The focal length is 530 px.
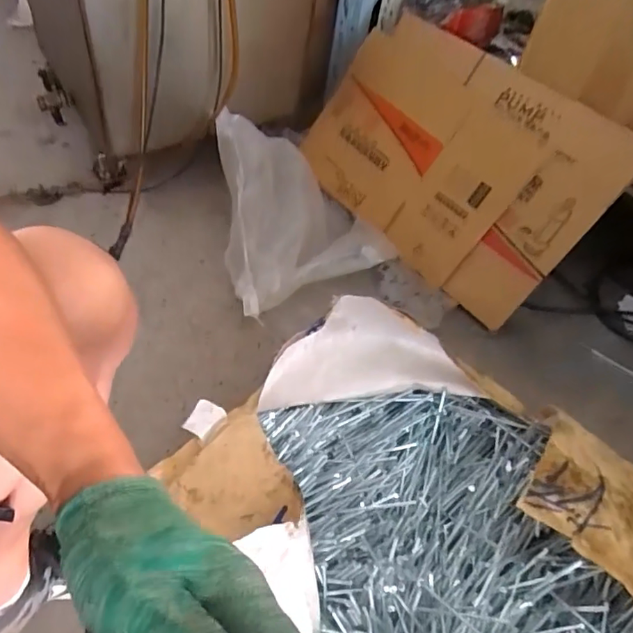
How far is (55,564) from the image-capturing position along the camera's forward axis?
573mm

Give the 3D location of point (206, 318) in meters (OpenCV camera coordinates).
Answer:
(-0.217, 0.005, 1.011)

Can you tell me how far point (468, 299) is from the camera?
1.059m

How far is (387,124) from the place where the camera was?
1138mm

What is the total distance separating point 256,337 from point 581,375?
607mm

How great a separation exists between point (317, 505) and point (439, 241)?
635 millimetres

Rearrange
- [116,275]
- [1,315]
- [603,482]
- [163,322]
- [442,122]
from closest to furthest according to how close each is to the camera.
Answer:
[1,315], [116,275], [603,482], [163,322], [442,122]

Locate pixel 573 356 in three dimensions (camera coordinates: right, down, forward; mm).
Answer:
(480, 79, 1034)

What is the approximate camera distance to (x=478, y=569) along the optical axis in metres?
0.645

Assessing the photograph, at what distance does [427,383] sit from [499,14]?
34.14 inches

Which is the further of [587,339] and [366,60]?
[366,60]

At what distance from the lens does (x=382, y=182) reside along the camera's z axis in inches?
46.04

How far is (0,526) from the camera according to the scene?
45.3 centimetres

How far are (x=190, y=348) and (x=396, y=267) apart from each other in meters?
0.433

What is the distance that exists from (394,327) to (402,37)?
0.745m

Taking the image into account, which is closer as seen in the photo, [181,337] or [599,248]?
[181,337]

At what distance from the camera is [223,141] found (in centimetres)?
109.6

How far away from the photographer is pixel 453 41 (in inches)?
43.13

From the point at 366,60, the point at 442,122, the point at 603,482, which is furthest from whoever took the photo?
the point at 366,60

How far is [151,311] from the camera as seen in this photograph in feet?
3.233

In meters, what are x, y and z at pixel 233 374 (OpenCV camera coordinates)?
(-0.166, 0.116, 1.022)

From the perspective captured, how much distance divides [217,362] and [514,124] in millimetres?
697

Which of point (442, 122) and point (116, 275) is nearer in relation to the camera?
point (116, 275)
